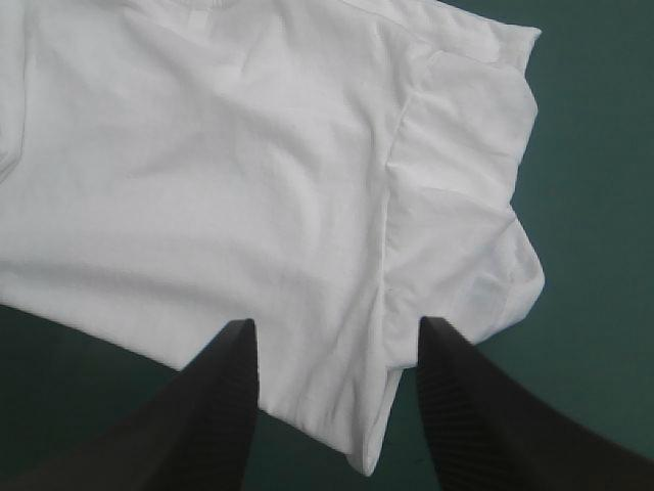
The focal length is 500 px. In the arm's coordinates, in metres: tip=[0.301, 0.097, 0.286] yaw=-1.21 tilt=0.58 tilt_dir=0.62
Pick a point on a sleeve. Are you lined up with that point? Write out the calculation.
Sleeve: at (462, 265)
Spot straight below the gripper: (377, 336)
Offset right in the picture ~ 0.052 m
Offset up in the picture ~ 0.044 m
Picture right, in the arm's axes = (cos(yaw), sin(yaw)) = (cos(-1.21), sin(-1.21)) = (0.353, -0.936)
Picture up, in the arm's axes = (-sin(yaw), cos(yaw)) = (0.936, 0.353)
Move = offset right * picture right + offset up * picture up = 0.052 * (0.353, -0.936) + 0.044 * (0.936, 0.353) = (0.060, -0.033) m
Goal = tip + move = (0.301, 0.097) + (0.060, -0.033) = (0.361, 0.064) m
Distance to move = sqrt(0.060**2 + (-0.033)**2) = 0.068 m
Lined up (within 0.02 m)? 0.068 >= 0.02, so no
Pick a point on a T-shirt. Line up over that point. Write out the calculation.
T-shirt: at (296, 166)
Spot straight below the gripper: (377, 336)
Offset right in the picture ~ -0.055 m
Offset up in the picture ~ 0.110 m
Picture right, in the arm's axes = (cos(yaw), sin(yaw)) = (cos(-1.21), sin(-1.21)) = (0.353, -0.936)
Picture up, in the arm's axes = (-sin(yaw), cos(yaw)) = (0.936, 0.353)
Move = offset right * picture right + offset up * picture up = -0.055 * (0.353, -0.936) + 0.110 * (0.936, 0.353) = (0.084, 0.090) m
Goal = tip + move = (0.301, 0.097) + (0.084, 0.090) = (0.385, 0.187) m
Distance to move = sqrt(0.084**2 + 0.090**2) = 0.123 m
Lined up before the move (within 0.02 m)? 0.123 >= 0.02, so no
